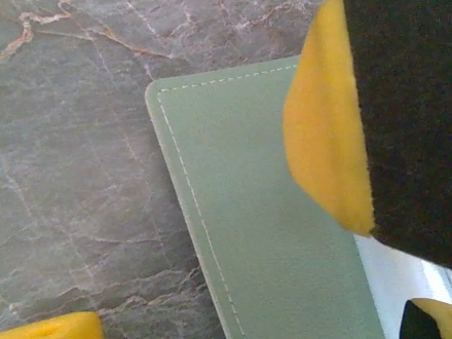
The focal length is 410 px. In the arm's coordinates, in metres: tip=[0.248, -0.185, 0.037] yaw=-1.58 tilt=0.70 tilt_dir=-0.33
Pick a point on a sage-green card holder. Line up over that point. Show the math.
Sage-green card holder: pixel (284, 272)
Going straight down, the gripper lands at: (231, 309)
Offset right in the image: about 0.017 m
Offset up in the image: about 0.010 m
Image right, in the arm's axes = (cos(yaw), sin(yaw)) = (cos(-1.58), sin(-1.58)) = (-0.009, -1.000)
Image up, in the arm's axes = (-sin(yaw), cos(yaw)) = (1.000, -0.009)
Move = offset right * image right + offset up * image up = 0.017 * (-0.009, -1.000) + 0.010 * (1.000, -0.009) = (0.010, -0.017) m
Target = tip + move = (0.248, -0.185) + (0.010, -0.017) = (0.258, -0.202) m
Distance to move = sqrt(0.010^2 + (-0.017)^2) = 0.01972 m
Lined up to begin with (within 0.02 m)? 0.01972 < 0.02, so yes
